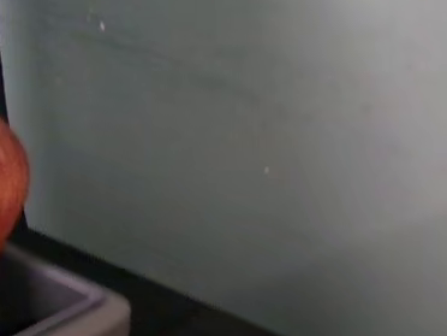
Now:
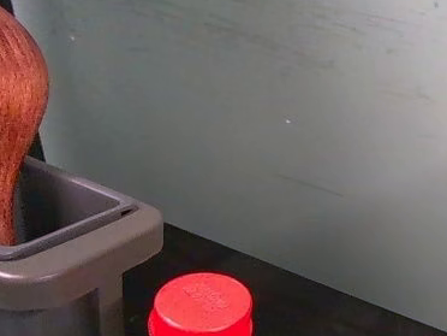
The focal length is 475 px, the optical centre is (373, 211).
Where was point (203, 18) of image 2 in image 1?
[188, 70]
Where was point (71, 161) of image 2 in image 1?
[50, 202]
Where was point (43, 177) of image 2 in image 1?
[20, 266]
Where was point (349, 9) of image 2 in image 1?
[328, 67]
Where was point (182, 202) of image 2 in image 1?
[160, 245]
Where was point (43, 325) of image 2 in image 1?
out of view
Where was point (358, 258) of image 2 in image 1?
[334, 304]
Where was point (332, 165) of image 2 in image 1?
[309, 213]
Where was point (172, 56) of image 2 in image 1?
[156, 104]
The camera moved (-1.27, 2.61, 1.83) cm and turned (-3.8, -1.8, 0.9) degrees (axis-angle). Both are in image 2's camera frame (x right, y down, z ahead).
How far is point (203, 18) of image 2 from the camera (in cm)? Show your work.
Match in image 1: (188, 70)
Lens distortion: small
Without the rotation = (188, 70) rotated by (3.8, 1.8, -0.9) degrees = (199, 40)
Disparity in y = 40 − 18 = 22 px
Pixels from centre = 40 − 211 = -171 px
Depth = (focal length × move down − pixels from centre × move ahead) / disparity = (475 × 2.61 − (-171) × 1.83) / 22 = (1239.75 − (-312.93)) / 22 = 1552.68 / 22 = 70.6 cm
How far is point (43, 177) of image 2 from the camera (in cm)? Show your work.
Match in image 1: (20, 266)
Lens distortion: too large to triangulate
Depth by eye ≈ 18.5 cm
